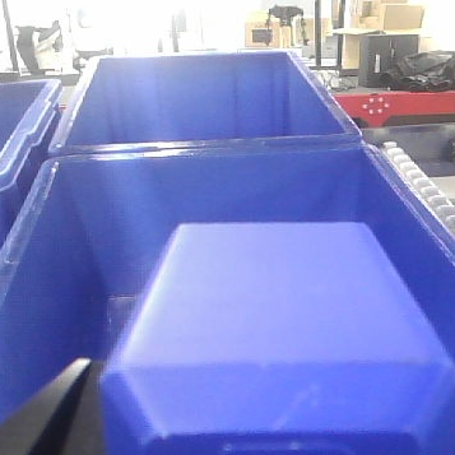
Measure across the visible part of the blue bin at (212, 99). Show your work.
Physical size ≈ 33.7 cm
Edge pixels: (68, 106), (329, 95)
Size in the image = √((329 − 68)² + (106 − 95)²) = 261 px
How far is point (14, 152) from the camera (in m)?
0.595
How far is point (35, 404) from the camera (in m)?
0.097
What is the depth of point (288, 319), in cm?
8.7
